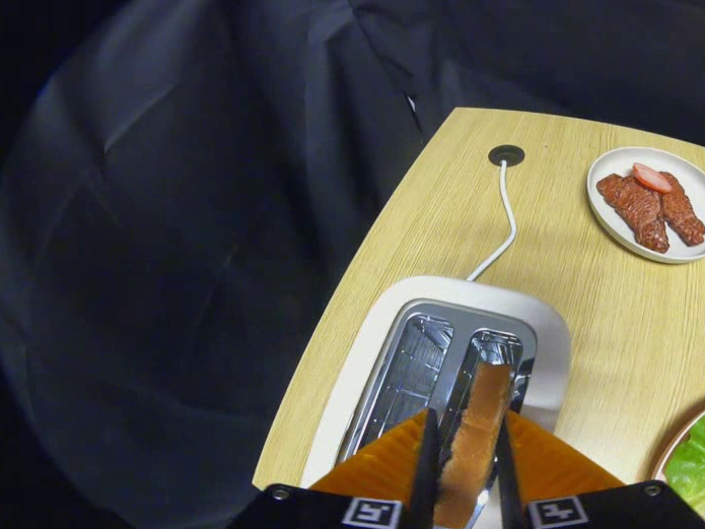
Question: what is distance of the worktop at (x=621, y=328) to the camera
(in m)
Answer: ~0.248 meters

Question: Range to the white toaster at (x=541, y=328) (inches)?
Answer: ~5.7 inches

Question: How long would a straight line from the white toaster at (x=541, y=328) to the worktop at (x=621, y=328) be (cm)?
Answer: ~20.3 centimeters

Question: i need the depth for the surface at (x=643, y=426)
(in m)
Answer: ~0.185 meters

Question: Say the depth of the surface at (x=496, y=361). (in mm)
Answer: ~155 millimeters

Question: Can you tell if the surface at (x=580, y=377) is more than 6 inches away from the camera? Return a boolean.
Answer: true

